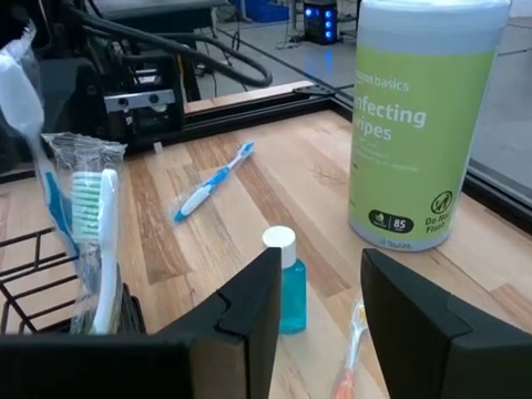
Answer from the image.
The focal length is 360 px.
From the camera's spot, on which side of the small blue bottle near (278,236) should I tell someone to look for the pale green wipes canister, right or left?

right

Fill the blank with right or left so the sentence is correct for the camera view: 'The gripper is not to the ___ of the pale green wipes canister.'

right

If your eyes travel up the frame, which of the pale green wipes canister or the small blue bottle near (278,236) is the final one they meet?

the pale green wipes canister

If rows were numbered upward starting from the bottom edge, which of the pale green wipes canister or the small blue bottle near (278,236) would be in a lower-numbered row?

the small blue bottle

